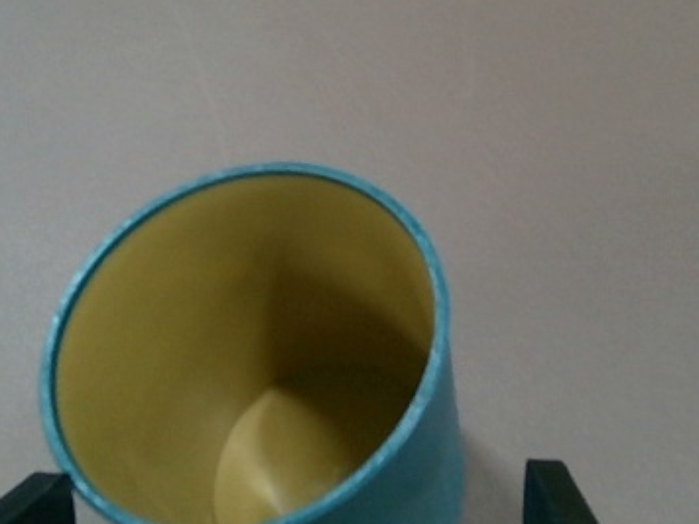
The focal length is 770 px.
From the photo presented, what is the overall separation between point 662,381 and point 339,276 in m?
0.104

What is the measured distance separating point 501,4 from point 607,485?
0.224 meters

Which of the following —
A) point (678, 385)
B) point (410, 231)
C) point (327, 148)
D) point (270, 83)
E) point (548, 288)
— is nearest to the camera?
point (410, 231)

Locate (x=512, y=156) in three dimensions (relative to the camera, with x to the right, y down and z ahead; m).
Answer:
(0.063, -0.041, 0.292)

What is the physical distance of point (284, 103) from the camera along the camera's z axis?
0.336m

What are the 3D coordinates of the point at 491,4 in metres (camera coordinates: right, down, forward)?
(0.066, -0.120, 0.348)

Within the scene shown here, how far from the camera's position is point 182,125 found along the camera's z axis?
0.341 metres

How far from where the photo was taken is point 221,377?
224 millimetres

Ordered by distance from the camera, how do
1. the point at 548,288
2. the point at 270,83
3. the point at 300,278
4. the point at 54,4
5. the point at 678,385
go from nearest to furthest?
the point at 300,278 < the point at 678,385 < the point at 548,288 < the point at 270,83 < the point at 54,4

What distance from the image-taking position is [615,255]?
0.844 ft

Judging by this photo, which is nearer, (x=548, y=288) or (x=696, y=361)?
(x=696, y=361)

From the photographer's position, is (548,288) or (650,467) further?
(548,288)

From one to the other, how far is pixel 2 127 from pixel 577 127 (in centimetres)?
26.8

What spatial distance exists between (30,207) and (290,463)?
174 millimetres

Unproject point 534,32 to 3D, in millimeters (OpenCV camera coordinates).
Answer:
(82, -101, 331)

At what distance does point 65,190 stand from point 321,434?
0.169 meters

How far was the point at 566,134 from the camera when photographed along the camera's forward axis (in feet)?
0.962

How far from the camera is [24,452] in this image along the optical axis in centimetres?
25.7

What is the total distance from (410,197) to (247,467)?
11.6 cm

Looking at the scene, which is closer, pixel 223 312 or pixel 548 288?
pixel 223 312

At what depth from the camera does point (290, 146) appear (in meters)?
0.318

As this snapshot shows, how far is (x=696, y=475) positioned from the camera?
211 mm

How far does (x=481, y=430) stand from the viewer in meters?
0.231
